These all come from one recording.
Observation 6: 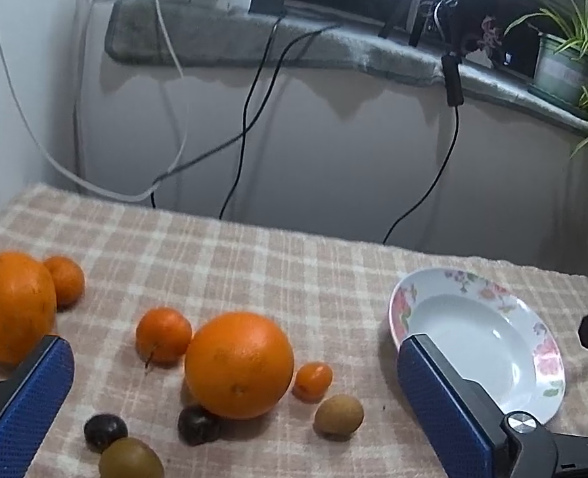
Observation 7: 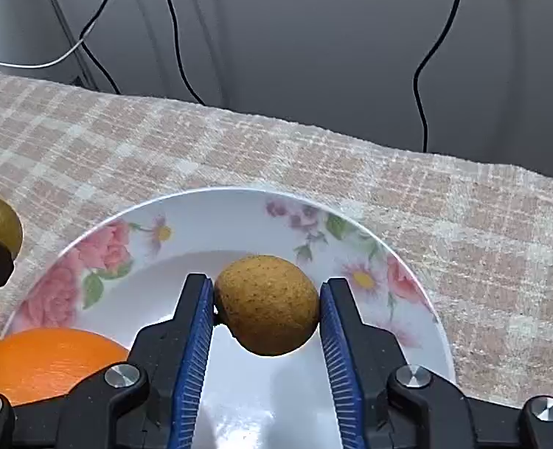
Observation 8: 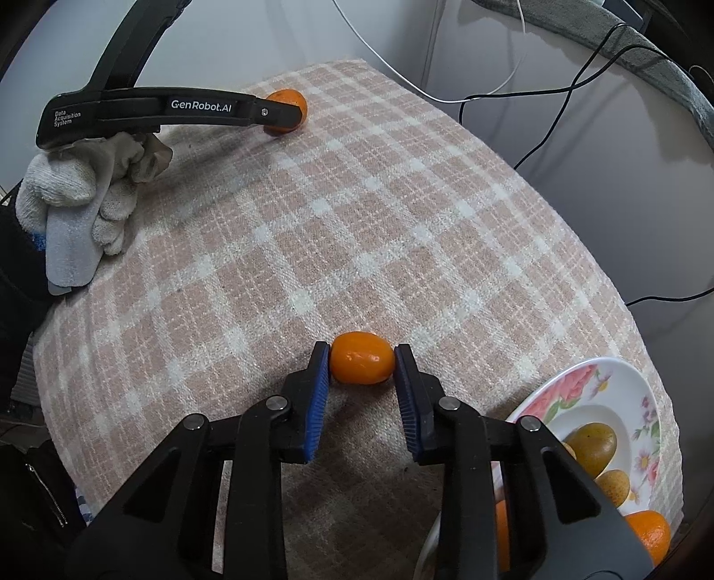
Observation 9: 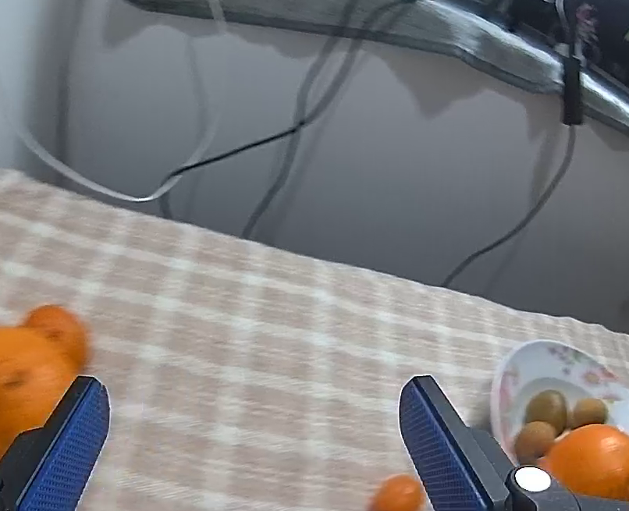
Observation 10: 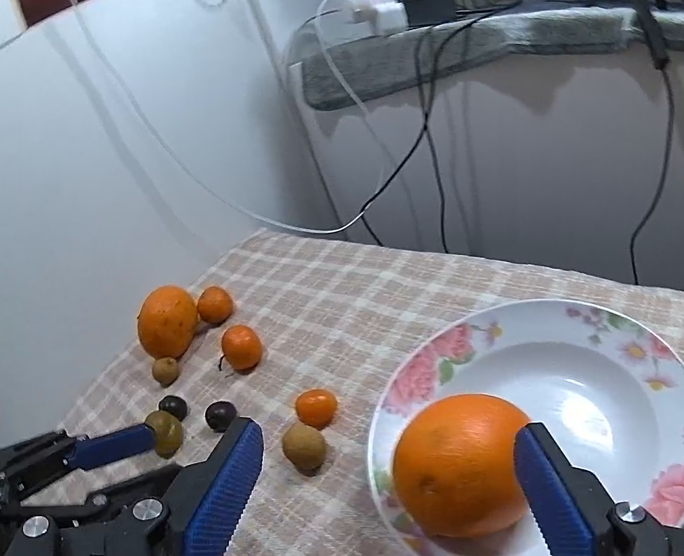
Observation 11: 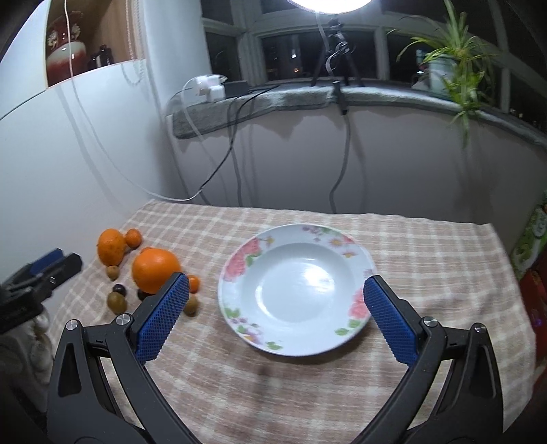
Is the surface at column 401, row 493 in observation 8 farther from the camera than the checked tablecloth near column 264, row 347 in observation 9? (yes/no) no
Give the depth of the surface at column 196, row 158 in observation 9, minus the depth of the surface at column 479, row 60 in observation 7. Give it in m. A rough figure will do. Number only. 0.16
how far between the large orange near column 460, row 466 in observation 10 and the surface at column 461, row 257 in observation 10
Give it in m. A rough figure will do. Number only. 0.26
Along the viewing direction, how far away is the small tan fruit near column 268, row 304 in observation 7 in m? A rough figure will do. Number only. 0.12
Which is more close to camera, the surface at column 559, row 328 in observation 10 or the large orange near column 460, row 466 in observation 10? large orange near column 460, row 466 in observation 10
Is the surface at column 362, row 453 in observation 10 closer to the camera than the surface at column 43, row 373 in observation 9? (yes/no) no
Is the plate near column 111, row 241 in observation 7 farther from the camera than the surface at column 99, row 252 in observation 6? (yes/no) no
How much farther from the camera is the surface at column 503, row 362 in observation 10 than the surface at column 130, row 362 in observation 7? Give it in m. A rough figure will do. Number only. 0.15
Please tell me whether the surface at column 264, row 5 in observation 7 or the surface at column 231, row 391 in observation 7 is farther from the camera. surface at column 264, row 5 in observation 7
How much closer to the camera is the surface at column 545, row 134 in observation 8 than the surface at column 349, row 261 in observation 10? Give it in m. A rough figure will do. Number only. 0.16
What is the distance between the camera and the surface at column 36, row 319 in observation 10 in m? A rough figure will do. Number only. 0.38
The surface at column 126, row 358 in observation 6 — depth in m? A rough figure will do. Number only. 0.25
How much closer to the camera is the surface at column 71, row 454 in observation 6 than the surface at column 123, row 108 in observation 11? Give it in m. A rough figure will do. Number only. 0.20
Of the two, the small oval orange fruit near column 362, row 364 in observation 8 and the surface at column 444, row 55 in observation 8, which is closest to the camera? small oval orange fruit near column 362, row 364 in observation 8
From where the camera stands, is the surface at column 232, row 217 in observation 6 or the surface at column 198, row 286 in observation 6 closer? surface at column 198, row 286 in observation 6
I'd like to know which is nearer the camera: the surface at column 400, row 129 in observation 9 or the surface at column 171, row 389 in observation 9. surface at column 171, row 389 in observation 9
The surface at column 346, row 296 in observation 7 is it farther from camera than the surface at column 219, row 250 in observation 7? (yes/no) no
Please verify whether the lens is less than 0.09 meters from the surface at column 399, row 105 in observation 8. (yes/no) no
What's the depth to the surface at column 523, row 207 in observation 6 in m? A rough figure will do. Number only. 0.61
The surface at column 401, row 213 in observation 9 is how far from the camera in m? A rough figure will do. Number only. 0.53
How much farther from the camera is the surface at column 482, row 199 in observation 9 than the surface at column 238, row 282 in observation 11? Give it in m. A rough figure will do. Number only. 0.28
